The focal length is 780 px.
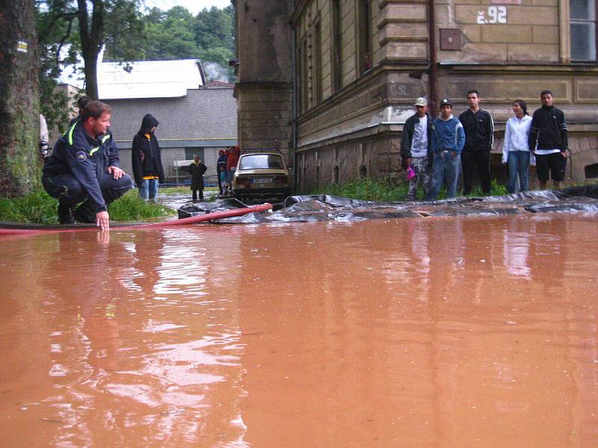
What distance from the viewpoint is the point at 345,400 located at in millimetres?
2422

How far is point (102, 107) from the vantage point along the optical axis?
7609 millimetres

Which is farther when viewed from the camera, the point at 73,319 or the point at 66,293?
the point at 66,293

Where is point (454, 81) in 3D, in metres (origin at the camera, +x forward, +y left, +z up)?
(14.26, -2.85, 2.61)

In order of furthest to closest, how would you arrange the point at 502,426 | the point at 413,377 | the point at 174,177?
the point at 174,177
the point at 413,377
the point at 502,426

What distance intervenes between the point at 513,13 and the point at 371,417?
43.7 ft

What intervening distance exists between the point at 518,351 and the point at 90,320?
6.38ft

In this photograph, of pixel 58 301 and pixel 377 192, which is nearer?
pixel 58 301

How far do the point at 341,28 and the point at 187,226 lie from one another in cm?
1142

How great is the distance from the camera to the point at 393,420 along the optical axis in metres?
2.26

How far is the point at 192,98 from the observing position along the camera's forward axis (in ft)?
197

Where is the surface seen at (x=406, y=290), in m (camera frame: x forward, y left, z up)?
(4.20, -0.58, -0.36)

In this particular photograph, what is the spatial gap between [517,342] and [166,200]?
23.7 metres

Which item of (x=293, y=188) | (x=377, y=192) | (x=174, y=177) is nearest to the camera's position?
(x=377, y=192)

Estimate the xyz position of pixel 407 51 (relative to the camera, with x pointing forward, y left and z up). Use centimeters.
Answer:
(1402, -195, 312)

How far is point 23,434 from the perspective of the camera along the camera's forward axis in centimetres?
220

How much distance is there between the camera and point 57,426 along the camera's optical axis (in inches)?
88.0

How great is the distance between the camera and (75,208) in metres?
9.33

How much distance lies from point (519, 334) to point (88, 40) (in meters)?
24.4

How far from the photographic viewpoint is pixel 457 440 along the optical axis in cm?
210

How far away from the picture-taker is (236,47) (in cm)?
4256

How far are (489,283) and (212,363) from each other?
202 cm

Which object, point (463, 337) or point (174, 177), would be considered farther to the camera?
point (174, 177)
